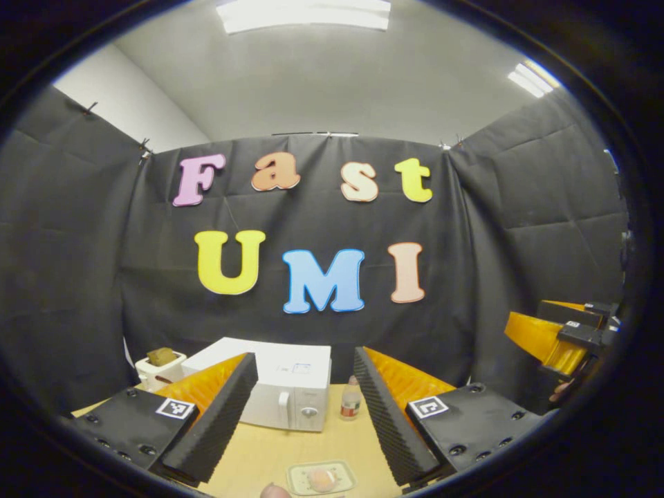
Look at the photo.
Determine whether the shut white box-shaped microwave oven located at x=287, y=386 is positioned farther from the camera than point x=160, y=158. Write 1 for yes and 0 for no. 0
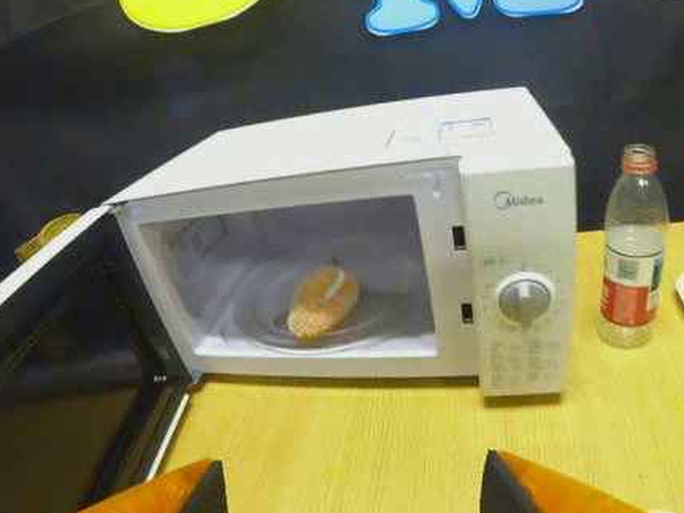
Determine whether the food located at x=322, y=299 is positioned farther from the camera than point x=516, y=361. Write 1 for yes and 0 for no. 1
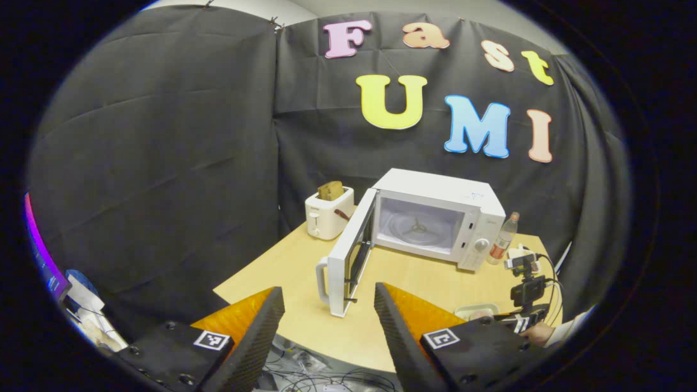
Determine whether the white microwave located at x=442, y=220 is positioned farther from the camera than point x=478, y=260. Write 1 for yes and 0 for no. 1
